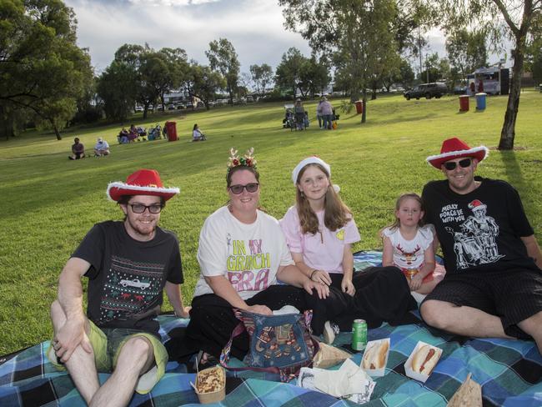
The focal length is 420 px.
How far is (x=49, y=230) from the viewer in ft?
25.3

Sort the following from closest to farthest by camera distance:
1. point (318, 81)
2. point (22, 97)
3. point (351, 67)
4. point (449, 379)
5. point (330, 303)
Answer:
point (449, 379) → point (330, 303) → point (351, 67) → point (22, 97) → point (318, 81)

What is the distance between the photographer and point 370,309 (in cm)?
366

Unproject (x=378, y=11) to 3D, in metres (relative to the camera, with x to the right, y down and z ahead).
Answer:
(5.74, -10.30, 22.62)

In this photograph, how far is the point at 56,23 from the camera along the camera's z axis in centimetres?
3319

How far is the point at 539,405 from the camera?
2.50m

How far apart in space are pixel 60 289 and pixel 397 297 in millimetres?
2694

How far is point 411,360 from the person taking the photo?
9.80 ft

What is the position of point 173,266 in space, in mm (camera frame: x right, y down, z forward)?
(-794, 510, 3422)

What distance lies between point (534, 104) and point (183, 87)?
60.0 meters

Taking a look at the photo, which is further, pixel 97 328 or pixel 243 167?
pixel 243 167

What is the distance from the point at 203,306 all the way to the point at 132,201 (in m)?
0.98

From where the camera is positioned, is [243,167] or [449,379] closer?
[449,379]

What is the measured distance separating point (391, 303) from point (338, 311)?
52cm

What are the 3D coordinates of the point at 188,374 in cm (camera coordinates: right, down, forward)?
(-59, 123, 303)

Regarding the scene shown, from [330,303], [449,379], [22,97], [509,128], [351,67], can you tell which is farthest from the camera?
[22,97]

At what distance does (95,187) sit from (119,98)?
54.1m

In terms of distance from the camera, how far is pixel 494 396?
2.72 metres

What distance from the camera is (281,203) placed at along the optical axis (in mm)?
8086

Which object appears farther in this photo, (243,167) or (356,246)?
(356,246)

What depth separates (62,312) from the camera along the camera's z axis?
9.11ft

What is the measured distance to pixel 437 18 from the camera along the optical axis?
36.4ft

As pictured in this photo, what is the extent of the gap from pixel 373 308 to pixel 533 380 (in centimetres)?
123
